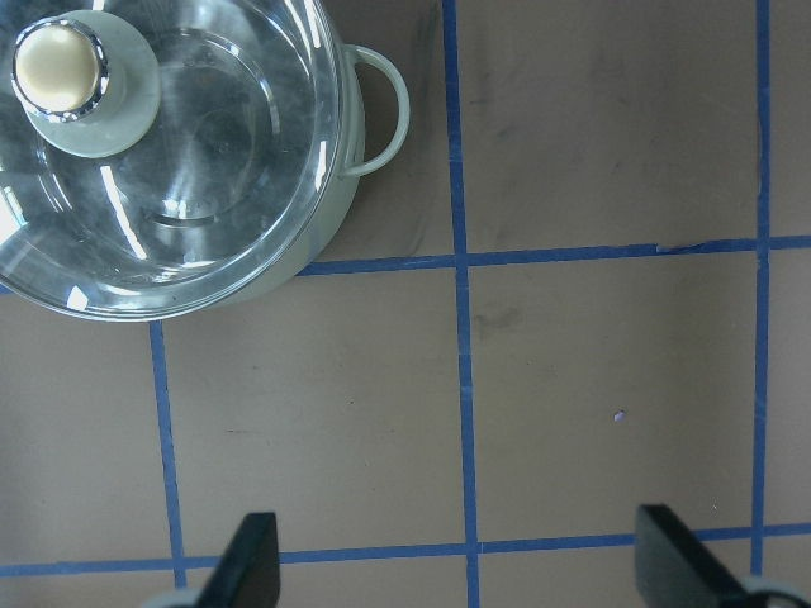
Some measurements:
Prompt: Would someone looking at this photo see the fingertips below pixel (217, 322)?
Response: Yes.

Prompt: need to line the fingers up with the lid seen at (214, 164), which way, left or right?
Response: Left.

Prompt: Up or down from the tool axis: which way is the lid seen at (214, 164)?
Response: Up.

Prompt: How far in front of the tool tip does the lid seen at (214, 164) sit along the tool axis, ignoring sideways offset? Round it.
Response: 23 cm.

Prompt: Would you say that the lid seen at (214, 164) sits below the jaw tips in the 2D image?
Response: No.

